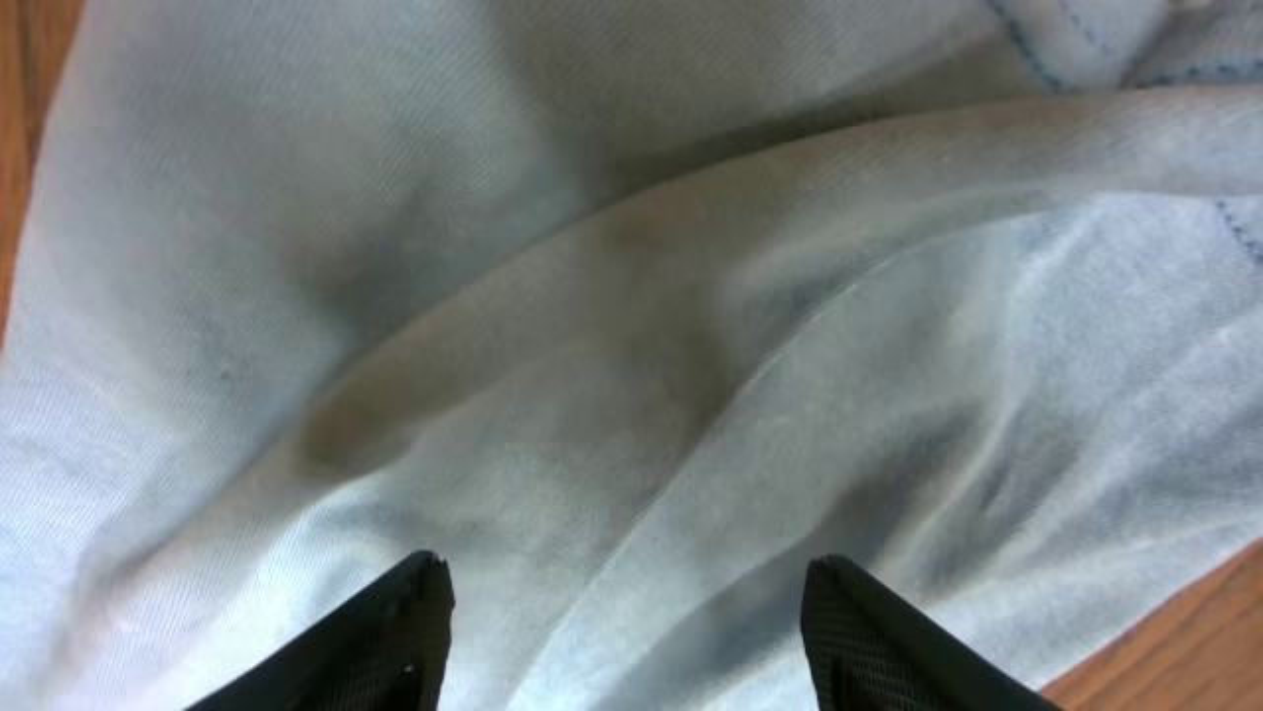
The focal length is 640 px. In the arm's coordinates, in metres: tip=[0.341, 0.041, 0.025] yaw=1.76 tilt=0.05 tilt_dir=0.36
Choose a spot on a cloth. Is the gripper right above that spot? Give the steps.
Cloth: pixel (634, 299)
Going straight down, the gripper lands at: (624, 467)
Gap right in the picture ≈ 0.001 m
Gap up in the picture ≈ 0.033 m
Picture right, in the arm's axes = (cos(yaw), sin(yaw)) = (cos(1.76), sin(1.76)) = (-0.188, 0.982)
Picture up, in the arm's axes = (-sin(yaw), cos(yaw)) = (-0.982, -0.188)
Move = gap right × picture right + gap up × picture up = 0.001 × (-0.188, 0.982) + 0.033 × (-0.982, -0.188) = (-0.033, -0.005) m
Goal = tip + move = (0.341, 0.041) + (-0.033, -0.005) = (0.308, 0.036) m
Distance to move = √((-0.033)² + (-0.005)²) = 0.033 m
Lined up (within 0.02 m)? 0.033 ≥ 0.02, so no
